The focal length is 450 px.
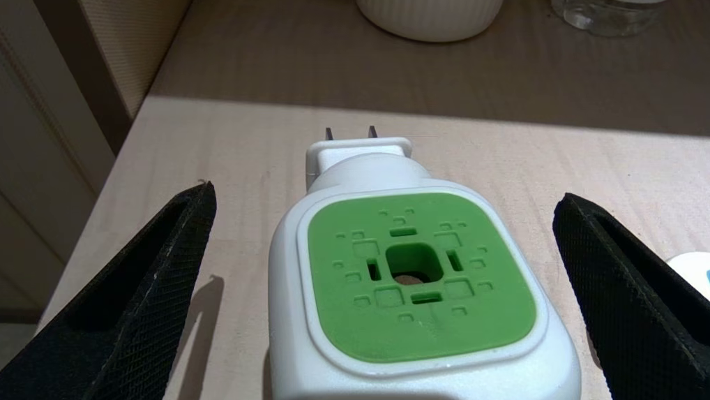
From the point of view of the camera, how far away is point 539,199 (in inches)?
7.81

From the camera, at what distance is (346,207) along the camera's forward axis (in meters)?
0.09

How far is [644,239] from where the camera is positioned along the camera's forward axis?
7.43 inches

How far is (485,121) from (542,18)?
110 millimetres

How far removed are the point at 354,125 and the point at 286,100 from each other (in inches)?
1.47

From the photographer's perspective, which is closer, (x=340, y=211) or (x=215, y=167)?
(x=340, y=211)

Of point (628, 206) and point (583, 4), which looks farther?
point (583, 4)

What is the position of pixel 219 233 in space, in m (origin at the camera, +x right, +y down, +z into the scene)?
(-0.053, 0.013, 0.176)

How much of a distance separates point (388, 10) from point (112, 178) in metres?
0.17

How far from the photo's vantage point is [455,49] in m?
0.26

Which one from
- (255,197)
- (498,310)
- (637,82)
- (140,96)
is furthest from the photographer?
(637,82)

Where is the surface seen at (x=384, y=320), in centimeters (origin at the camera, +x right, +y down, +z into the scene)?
(0.5, 1.9, 7.1)

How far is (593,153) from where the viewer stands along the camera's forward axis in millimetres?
219

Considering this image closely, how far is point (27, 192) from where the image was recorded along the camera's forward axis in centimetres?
58.2

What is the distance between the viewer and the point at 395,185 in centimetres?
9.7

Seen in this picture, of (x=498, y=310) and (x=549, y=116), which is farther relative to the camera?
(x=549, y=116)

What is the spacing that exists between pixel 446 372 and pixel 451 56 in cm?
22.4

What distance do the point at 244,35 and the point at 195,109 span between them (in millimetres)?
66

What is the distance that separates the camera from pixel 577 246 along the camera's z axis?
4.20 inches

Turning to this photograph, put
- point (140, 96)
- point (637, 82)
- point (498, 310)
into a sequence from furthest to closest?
point (637, 82) → point (140, 96) → point (498, 310)

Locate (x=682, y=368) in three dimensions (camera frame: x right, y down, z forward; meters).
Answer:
(0.053, 0.027, 0.072)

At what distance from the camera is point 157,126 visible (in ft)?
0.69

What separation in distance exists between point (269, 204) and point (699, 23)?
30.3 centimetres
